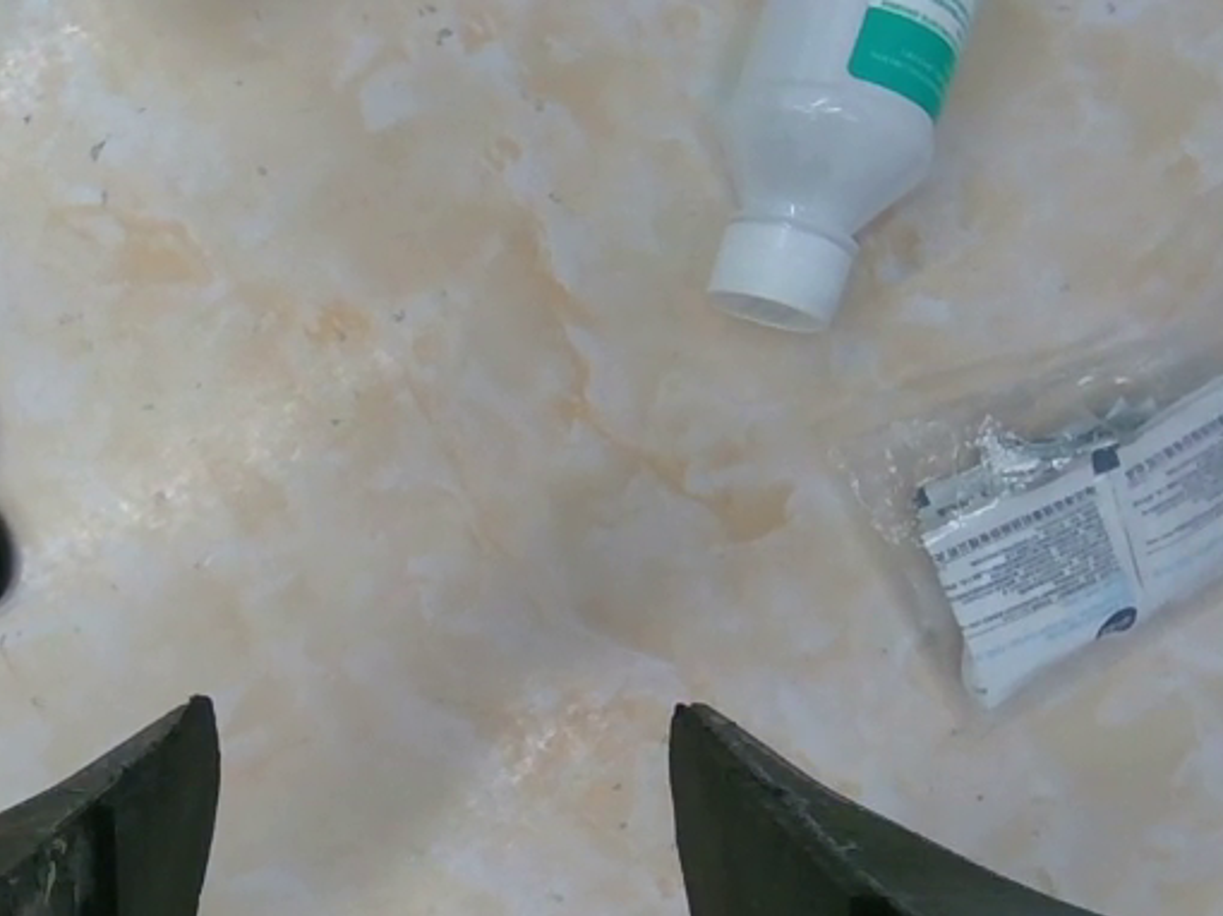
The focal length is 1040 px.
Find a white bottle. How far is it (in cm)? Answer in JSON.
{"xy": [854, 58], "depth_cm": 20.7}
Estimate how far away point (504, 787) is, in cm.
27.0
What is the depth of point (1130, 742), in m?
0.270
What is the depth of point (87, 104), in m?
0.250
